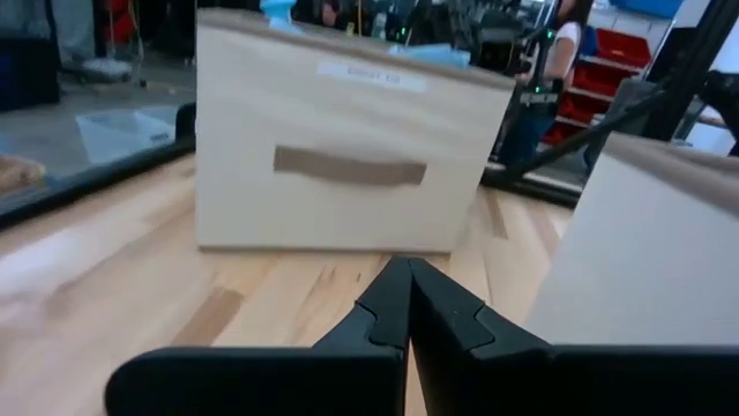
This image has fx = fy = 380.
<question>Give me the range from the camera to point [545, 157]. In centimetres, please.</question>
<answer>71.9 centimetres</answer>
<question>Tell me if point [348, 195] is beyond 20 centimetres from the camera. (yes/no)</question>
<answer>yes</answer>
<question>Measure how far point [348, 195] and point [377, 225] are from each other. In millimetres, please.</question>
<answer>54 millimetres</answer>
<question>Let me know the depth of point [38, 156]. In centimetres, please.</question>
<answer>234.0 centimetres</answer>
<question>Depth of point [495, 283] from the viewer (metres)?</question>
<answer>0.428 metres</answer>
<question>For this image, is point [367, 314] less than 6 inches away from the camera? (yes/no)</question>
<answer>yes</answer>
